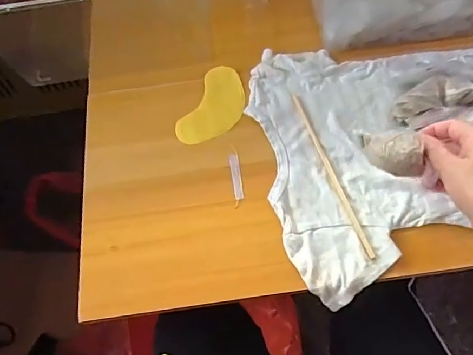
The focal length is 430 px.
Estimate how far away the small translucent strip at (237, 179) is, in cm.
51.1
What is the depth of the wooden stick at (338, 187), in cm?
50.2
